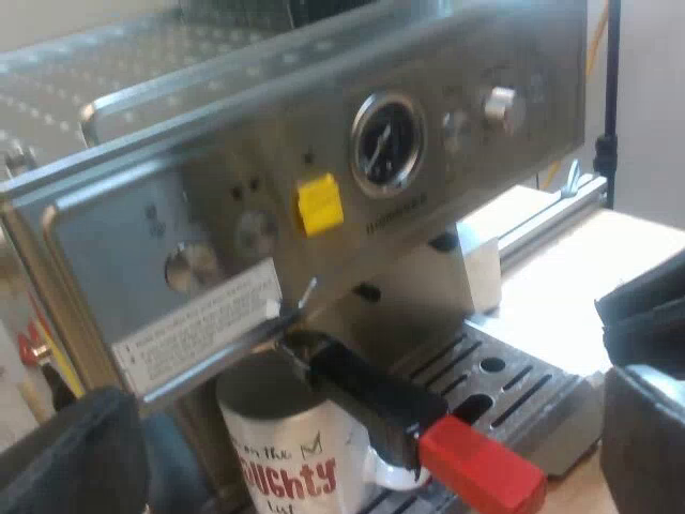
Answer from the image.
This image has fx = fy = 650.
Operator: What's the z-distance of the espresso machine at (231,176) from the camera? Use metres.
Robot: I'd estimate 0.236 m.
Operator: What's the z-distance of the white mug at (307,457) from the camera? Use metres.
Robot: I'd estimate 0.354 m.
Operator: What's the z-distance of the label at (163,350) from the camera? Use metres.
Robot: I'd estimate 0.240 m.
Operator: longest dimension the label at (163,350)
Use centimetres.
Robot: close to 6.8 cm
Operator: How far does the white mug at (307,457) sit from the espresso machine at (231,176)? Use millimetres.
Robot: About 180 mm.
